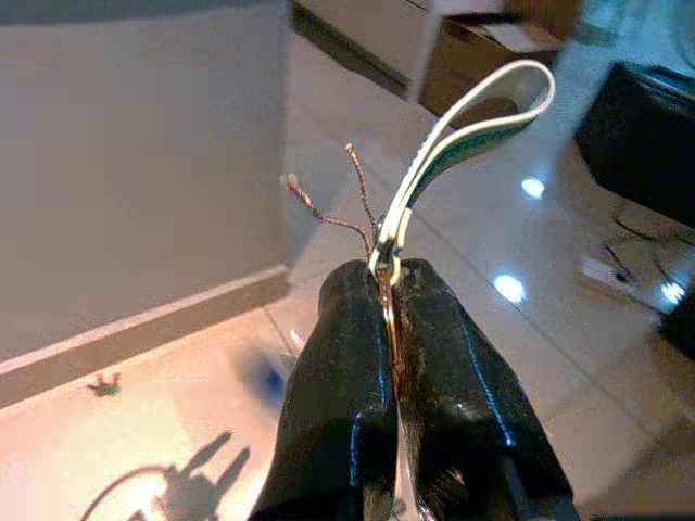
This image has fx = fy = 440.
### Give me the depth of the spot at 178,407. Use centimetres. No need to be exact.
76 centimeters.

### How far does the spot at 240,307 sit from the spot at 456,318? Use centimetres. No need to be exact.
86 centimeters.

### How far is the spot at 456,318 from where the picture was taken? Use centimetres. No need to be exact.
7 centimeters.

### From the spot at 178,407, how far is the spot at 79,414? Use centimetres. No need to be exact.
16 centimeters.

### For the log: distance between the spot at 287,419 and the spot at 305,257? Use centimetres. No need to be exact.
96 centimeters.

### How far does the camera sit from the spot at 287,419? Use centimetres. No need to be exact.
6 centimeters.

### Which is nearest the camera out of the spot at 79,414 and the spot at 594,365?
The spot at 79,414.

